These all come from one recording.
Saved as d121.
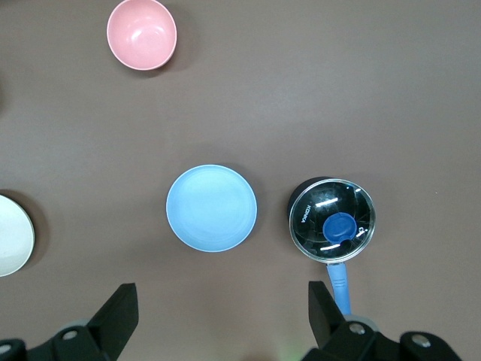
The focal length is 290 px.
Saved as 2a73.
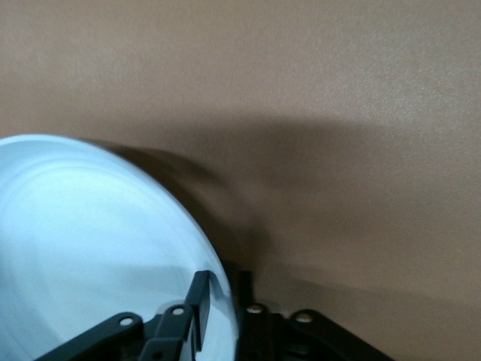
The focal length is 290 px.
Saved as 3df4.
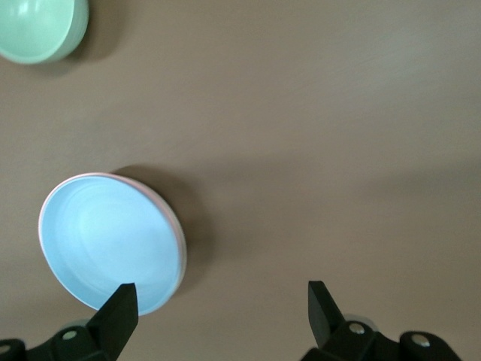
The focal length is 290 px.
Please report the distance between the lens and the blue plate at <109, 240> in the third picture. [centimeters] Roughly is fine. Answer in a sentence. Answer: Measured from the camera, the blue plate at <109, 240> in the third picture is 40 centimetres away.
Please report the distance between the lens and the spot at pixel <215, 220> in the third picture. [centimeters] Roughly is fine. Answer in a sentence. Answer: Seen from the camera, the spot at pixel <215, 220> in the third picture lies at a depth of 38 centimetres.
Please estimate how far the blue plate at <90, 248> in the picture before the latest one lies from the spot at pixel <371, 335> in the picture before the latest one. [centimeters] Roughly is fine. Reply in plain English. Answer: Straight-line distance, the blue plate at <90, 248> in the picture before the latest one to the spot at pixel <371, 335> in the picture before the latest one: 16 centimetres.
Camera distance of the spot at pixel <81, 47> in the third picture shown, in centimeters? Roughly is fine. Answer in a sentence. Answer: The photo places the spot at pixel <81, 47> in the third picture shown at a depth of 37 centimetres.
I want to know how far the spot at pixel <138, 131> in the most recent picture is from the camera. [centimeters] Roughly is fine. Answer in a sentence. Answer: The z-distance from the camera to the spot at pixel <138, 131> in the most recent picture is 38 centimetres.
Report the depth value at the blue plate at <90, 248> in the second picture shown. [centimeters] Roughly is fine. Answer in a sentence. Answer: The blue plate at <90, 248> in the second picture shown is at a depth of 17 centimetres.
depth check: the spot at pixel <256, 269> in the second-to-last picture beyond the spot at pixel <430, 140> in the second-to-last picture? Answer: Yes.
